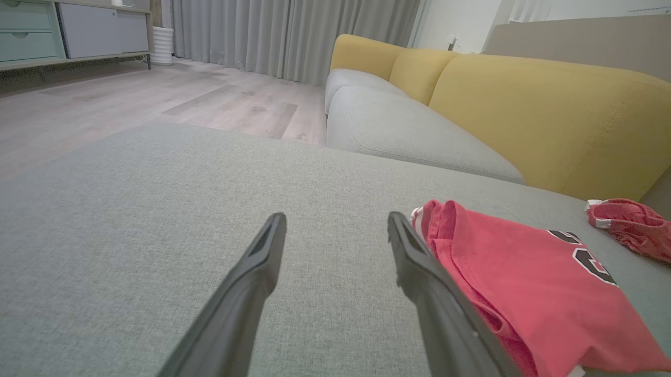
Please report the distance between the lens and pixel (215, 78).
270.2 cm.
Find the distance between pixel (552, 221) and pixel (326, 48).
369.3 cm.
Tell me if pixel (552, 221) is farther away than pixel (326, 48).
No.
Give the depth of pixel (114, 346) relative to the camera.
15.2 cm.
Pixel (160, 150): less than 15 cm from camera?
No.
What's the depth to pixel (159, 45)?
263.2 cm.
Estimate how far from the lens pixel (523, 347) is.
17.7 cm.
